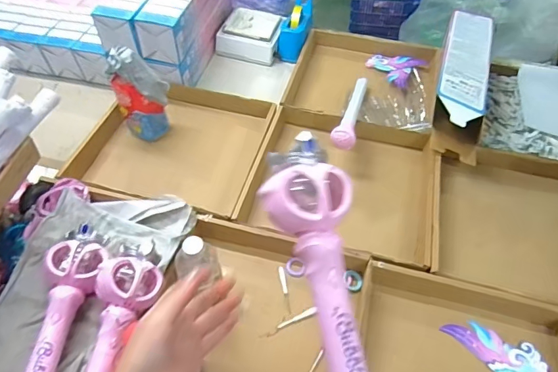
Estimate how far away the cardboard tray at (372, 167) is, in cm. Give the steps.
Endpoints: (256, 165), (435, 207)
Actual size ≈ 40.5 cm
Apparent size = √((435 − 256)² + (207 − 165)²) = 184 px
Focal length ≈ 400 px
Distance = focal length × actual size / apparent size = 400 × 40.5 / 184 = 88.0 cm
